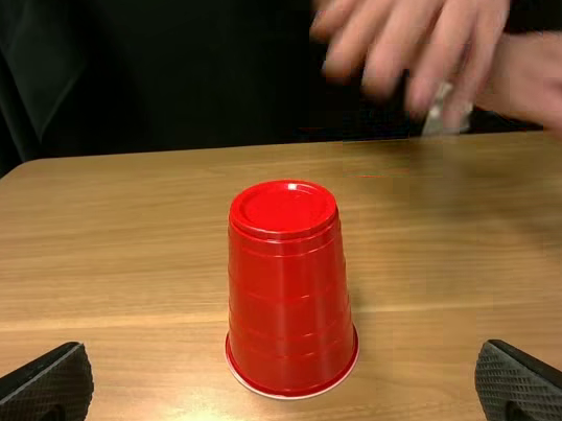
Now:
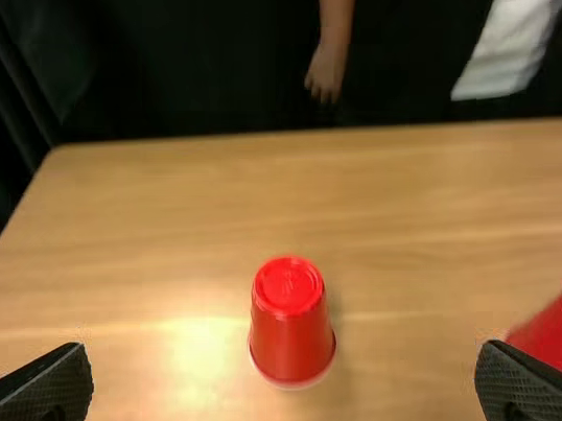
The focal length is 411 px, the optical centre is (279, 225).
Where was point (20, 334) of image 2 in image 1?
out of view
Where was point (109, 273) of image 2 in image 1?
[52, 265]
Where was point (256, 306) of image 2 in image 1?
[235, 239]
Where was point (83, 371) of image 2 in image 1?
on the gripper
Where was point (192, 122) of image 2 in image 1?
[185, 140]
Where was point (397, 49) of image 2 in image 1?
hidden
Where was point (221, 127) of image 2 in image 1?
[218, 146]
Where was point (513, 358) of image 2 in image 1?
on the gripper
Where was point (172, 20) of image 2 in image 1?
[167, 21]
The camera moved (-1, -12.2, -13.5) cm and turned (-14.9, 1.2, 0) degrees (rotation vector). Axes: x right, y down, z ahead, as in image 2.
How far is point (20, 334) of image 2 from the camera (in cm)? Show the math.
In image 1: out of view, so can't triangulate
Depth by eye ≈ 46.0 cm
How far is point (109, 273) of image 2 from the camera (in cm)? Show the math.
In image 1: (52, 265)
Lens distortion: small
Corrected for the turn = (52, 265) rotated by (14.9, -1.2, 0) degrees = (39, 157)
Parallax in y = 157 − 273 = -116 px
Pixels from centre = 157 − 225 = -68 px
Depth = (focal length × move down − pixels from centre × move ahead) / parallax = (411 × (-12.2) − (-68) × (-13.5)) / (-116) = (-5014.2 − 918) / (-116) = -5932.2 / (-116) = 51.1 cm
